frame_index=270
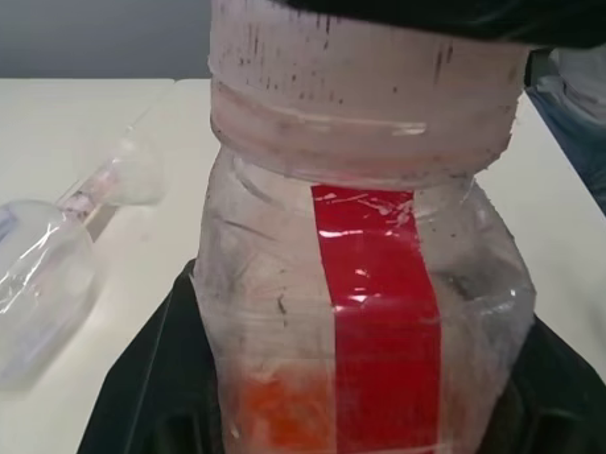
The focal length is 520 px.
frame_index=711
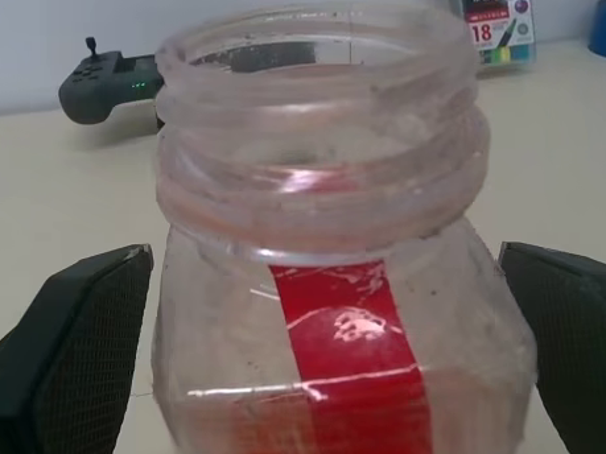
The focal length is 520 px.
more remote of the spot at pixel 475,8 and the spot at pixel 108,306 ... spot at pixel 475,8
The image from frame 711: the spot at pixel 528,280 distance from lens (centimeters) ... 9
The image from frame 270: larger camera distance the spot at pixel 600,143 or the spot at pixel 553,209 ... spot at pixel 600,143
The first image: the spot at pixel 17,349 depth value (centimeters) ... 23
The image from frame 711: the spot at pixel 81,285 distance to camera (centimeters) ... 7
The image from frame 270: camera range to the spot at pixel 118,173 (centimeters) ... 34
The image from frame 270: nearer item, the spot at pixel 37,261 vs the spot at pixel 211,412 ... spot at pixel 211,412
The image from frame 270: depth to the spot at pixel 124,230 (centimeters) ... 34
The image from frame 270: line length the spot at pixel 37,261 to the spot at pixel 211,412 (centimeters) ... 23
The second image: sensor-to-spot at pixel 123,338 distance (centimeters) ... 8
